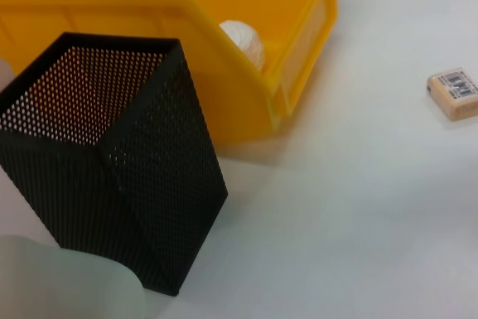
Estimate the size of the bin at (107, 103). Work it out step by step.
Real size ≈ 13.0 cm
Edge pixels: (49, 48), (198, 251)
Size in pixels = sqrt((198 - 49)^2 + (251 - 48)^2) = 252 px
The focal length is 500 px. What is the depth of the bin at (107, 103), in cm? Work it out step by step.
Depth = focal length * real size / size in pixels = 500 * 13.0 / 252 = 25.8 cm
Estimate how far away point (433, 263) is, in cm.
23.9
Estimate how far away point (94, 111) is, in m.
0.288
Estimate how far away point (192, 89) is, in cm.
24.4
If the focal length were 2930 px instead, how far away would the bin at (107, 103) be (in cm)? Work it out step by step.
Depth = focal length * real size / size in pixels = 2930 * 13.0 / 252 = 151.2 cm
